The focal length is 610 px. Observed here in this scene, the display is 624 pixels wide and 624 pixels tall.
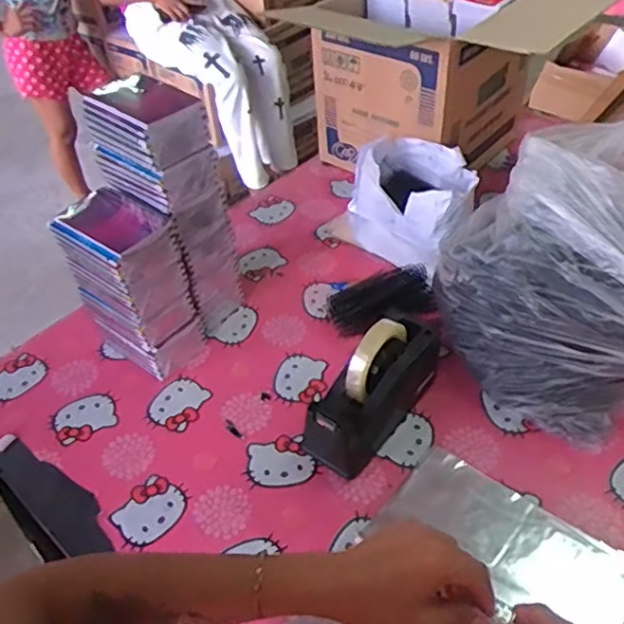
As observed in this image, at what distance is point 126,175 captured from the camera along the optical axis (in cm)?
75.9

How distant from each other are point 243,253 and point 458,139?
424 millimetres

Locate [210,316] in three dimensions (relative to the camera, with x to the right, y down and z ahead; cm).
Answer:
(-15.4, 0.6, 92.4)

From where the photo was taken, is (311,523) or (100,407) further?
(100,407)

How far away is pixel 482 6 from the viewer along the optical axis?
106.1 centimetres

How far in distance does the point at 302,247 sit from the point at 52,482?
0.553 meters

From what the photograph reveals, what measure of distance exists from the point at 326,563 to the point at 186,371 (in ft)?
1.607

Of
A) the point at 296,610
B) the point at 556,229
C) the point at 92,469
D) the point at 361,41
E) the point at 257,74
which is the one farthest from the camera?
the point at 257,74

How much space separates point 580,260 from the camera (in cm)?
67.5

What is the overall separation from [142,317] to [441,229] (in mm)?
484

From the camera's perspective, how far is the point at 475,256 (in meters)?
0.764

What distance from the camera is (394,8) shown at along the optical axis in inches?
45.00

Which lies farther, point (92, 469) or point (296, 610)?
point (92, 469)

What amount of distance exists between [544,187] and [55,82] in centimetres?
233.1

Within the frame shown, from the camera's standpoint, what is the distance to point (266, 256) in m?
1.080

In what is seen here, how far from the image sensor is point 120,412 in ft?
2.803

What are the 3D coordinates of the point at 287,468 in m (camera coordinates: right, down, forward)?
(-0.030, 0.195, 0.766)

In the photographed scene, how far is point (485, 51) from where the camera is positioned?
3.314 ft

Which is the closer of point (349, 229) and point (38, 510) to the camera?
point (38, 510)

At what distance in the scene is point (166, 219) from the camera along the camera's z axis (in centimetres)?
78.5

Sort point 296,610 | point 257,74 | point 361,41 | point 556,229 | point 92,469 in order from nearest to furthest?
point 296,610, point 556,229, point 92,469, point 361,41, point 257,74

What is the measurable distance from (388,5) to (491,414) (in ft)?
2.634

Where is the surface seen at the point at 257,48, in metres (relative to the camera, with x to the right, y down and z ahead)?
(-0.197, -0.949, 2.211)
